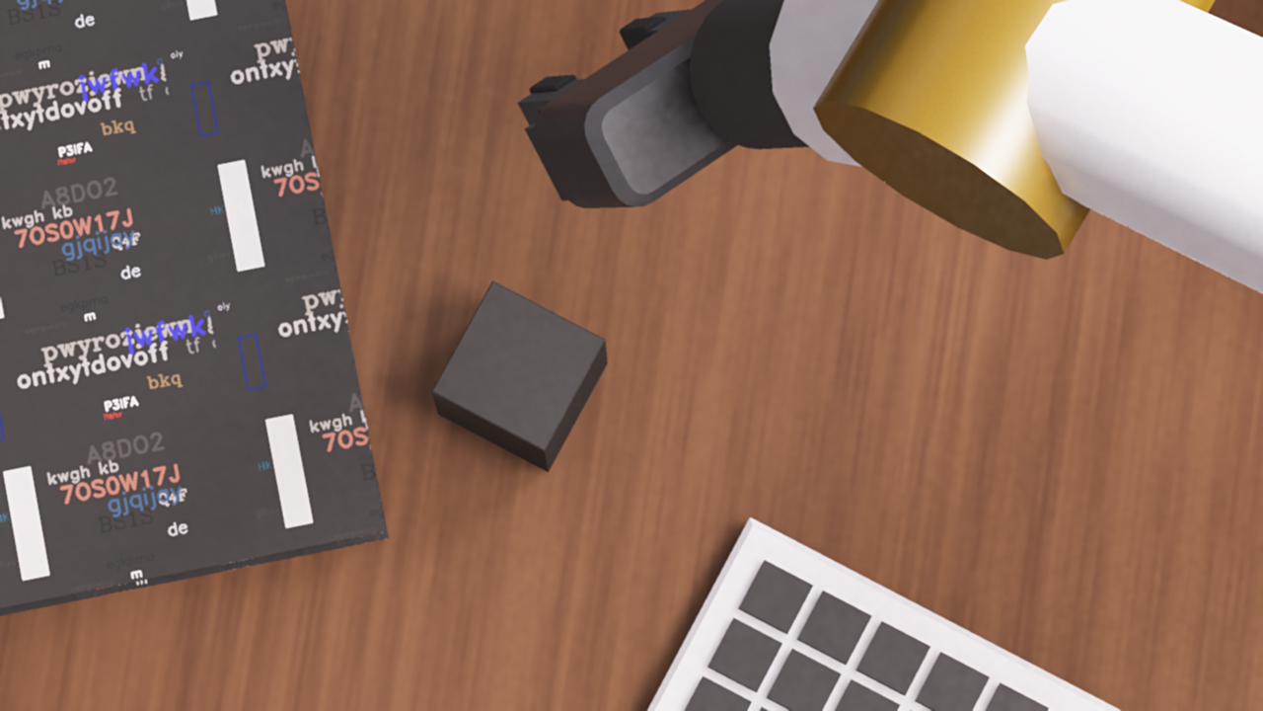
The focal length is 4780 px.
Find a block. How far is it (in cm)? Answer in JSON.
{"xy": [520, 376], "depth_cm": 136.5}
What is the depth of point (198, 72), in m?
1.408
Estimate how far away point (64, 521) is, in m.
1.382
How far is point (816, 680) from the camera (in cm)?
136.7
